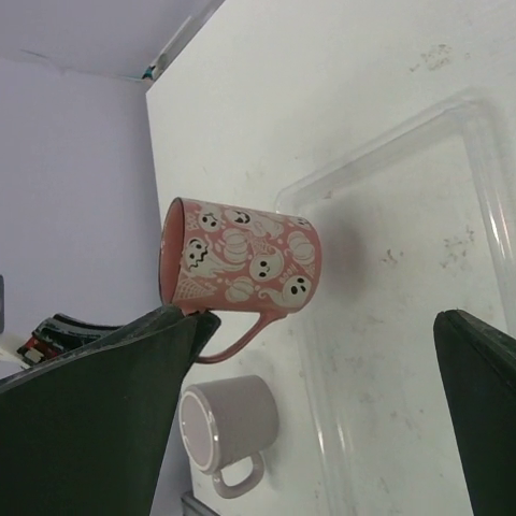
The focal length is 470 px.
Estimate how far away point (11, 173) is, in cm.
70.8
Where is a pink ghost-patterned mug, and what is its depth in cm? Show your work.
Pixel: (239, 253)
Edge pixels: (159, 275), (309, 300)
Apparent size = sqrt((309 - 159)^2 + (300 - 275)^2) = 152 px
Actual size ≈ 12.2 cm
Distance = focal length * actual size / apparent size = 470 * 12.2 / 152 = 37.7 cm
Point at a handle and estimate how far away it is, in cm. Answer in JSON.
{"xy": [230, 491], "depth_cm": 54.8}
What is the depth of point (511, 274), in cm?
31.1
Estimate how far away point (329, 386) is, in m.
0.472
